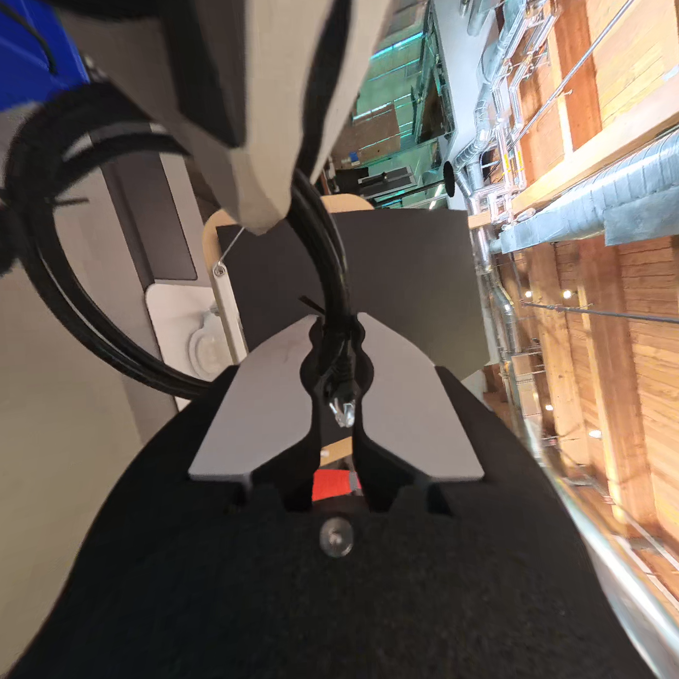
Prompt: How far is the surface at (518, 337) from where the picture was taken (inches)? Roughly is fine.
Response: The surface at (518, 337) sits about 196 in away.

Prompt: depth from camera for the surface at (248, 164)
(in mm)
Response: It's about 64 mm away.

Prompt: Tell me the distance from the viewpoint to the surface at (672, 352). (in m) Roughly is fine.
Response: Estimated at 2.86 m.

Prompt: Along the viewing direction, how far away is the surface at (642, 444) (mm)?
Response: I'd estimate 3498 mm.

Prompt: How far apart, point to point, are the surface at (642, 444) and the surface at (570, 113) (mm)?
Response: roughly 3970 mm

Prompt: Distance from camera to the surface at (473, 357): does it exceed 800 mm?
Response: Nope.

